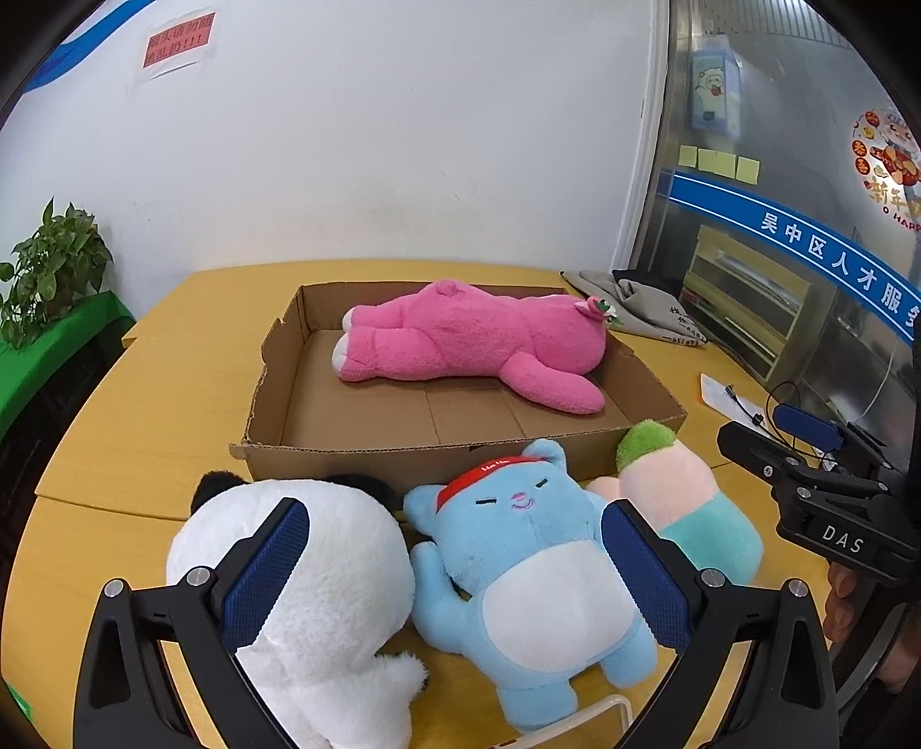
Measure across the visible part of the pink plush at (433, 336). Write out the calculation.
Physical span ≈ 35.4 cm
Edge pixels: (342, 325), (601, 357)
Apparent span = √((601 - 342)² + (357 - 325)²) = 261 px
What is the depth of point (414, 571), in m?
0.226
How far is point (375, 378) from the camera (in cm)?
44.3
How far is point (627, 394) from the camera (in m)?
0.446
